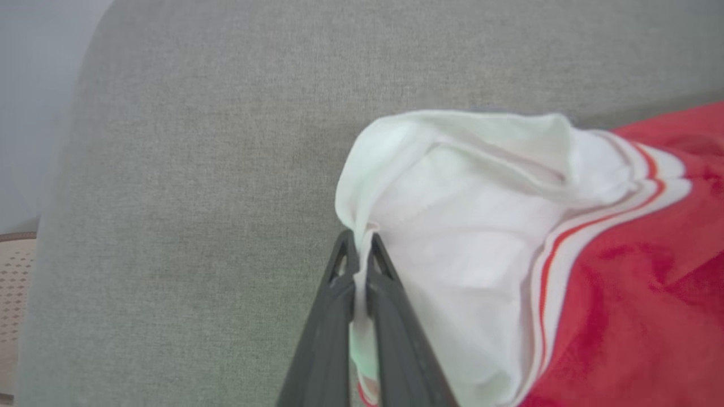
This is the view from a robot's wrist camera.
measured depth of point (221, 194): 0.196m
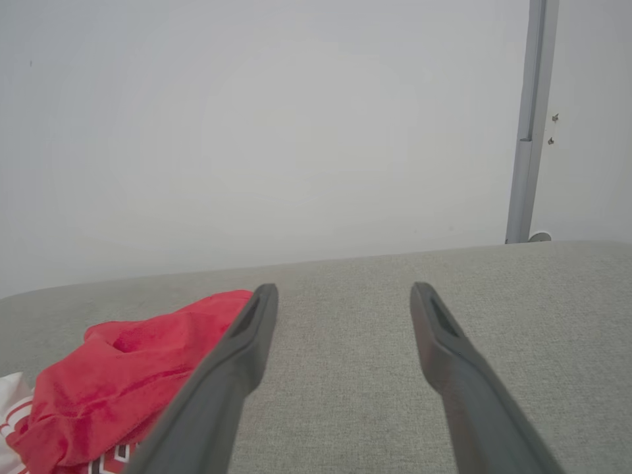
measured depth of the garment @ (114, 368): 0.239m
